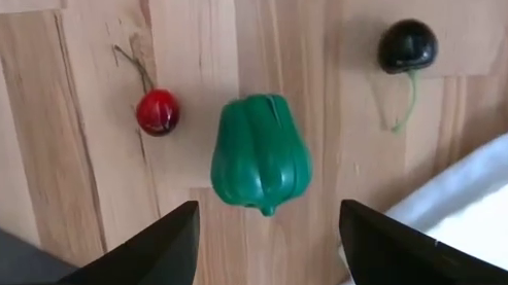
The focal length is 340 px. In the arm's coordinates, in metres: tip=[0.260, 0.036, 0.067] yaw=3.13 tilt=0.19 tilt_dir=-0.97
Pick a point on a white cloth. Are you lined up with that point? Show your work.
White cloth: at (483, 208)
Spot straight below the gripper: (275, 184)
Error right in the picture ≈ 0.105 m
Error up in the picture ≈ -0.019 m
Picture right, in the arm's axes = (cos(yaw), sin(yaw)) = (cos(3.13), sin(3.13)) = (-1.000, 0.012)
Picture up, in the arm's axes = (-sin(yaw), cos(yaw)) = (-0.012, -1.000)
Move = error right × picture right + error up × picture up = 0.105 × (-1.000, 0.012) + (-0.019) × (-0.012, -1.000) = (-0.105, 0.020) m
New position = tip + move = (0.260, 0.036) + (-0.105, 0.020) = (0.155, 0.056) m
Length of the move = √((-0.105)² + 0.020²) = 0.107 m
Lined up (within 0.02 m)? 0.107 ≥ 0.02, so no
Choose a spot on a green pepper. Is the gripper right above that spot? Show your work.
Green pepper: at (260, 165)
Spot straight below the gripper: (275, 184)
Error right in the picture ≈ -0.006 m
Error up in the picture ≈ 0.008 m
Picture right, in the arm's axes = (cos(yaw), sin(yaw)) = (cos(3.13), sin(3.13)) = (-1.000, 0.012)
Picture up, in the arm's axes = (-sin(yaw), cos(yaw)) = (-0.012, -1.000)
Move = error right × picture right + error up × picture up = -0.006 × (-1.000, 0.012) + 0.008 × (-0.012, -1.000) = (0.006, -0.008) m
New position = tip + move = (0.260, 0.036) + (0.006, -0.008) = (0.266, 0.028) m
Length of the move = √(0.006² + (-0.008)²) = 0.010 m
Lined up (within 0.02 m)? 0.010 < 0.02, so yes
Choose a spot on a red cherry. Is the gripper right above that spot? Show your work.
Red cherry: at (157, 112)
Spot straight below the gripper: (275, 184)
Error right in the picture ≈ -0.059 m
Error up in the picture ≈ 0.028 m
Picture right, in the arm's axes = (cos(yaw), sin(yaw)) = (cos(3.13), sin(3.13)) = (-1.000, 0.012)
Picture up, in the arm's axes = (-sin(yaw), cos(yaw)) = (-0.012, -1.000)
Move = error right × picture right + error up × picture up = -0.059 × (-1.000, 0.012) + 0.028 × (-0.012, -1.000) = (0.059, -0.029) m
New position = tip + move = (0.260, 0.036) + (0.059, -0.029) = (0.319, 0.007) m
Length of the move = √(0.059² + (-0.029)²) = 0.066 m
Lined up (within 0.02 m)? 0.066 ≥ 0.02, so no
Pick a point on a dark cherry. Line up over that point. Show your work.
Dark cherry: at (407, 46)
Spot straight below the gripper: (275, 184)
Error right in the picture ≈ 0.058 m
Error up in the picture ≈ 0.059 m
Picture right, in the arm's axes = (cos(yaw), sin(yaw)) = (cos(3.13), sin(3.13)) = (-1.000, 0.012)
Picture up, in the arm's axes = (-sin(yaw), cos(yaw)) = (-0.012, -1.000)
Move = error right × picture right + error up × picture up = 0.058 × (-1.000, 0.012) + 0.059 × (-0.012, -1.000) = (-0.059, -0.058) m
New position = tip + move = (0.260, 0.036) + (-0.059, -0.058) = (0.201, -0.022) m
Length of the move = √((-0.059)² + (-0.058)²) = 0.083 m
Lined up already (within 0.02 m)? 0.083 ≥ 0.02, so no
